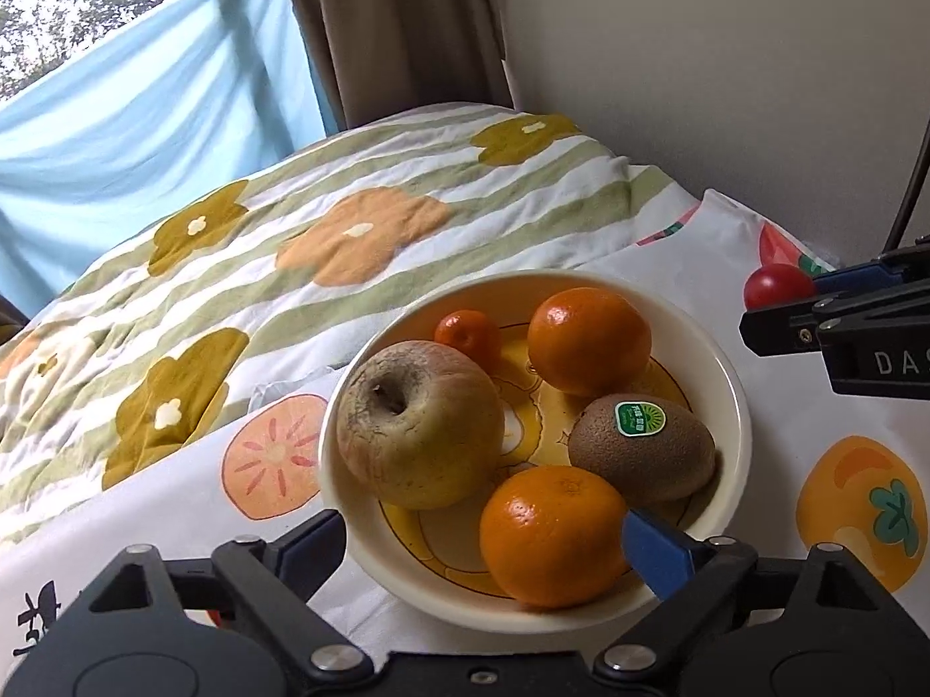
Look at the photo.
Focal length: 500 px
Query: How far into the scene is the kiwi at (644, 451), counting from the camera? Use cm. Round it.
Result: 19 cm.
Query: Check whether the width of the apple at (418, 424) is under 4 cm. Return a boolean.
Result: False
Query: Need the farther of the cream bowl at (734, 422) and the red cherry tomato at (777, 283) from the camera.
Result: The cream bowl.
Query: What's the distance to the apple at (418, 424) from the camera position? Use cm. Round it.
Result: 19 cm.
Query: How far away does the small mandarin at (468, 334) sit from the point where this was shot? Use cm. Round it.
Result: 26 cm.
